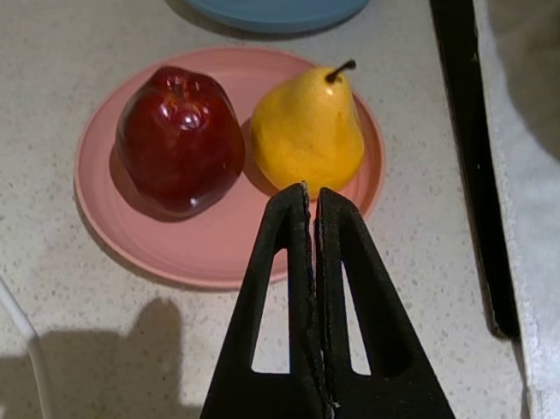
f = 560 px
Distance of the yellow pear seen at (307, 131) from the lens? 31.3 cm
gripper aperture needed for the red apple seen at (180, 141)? 7.6 cm
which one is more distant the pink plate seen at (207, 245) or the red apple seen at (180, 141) the pink plate
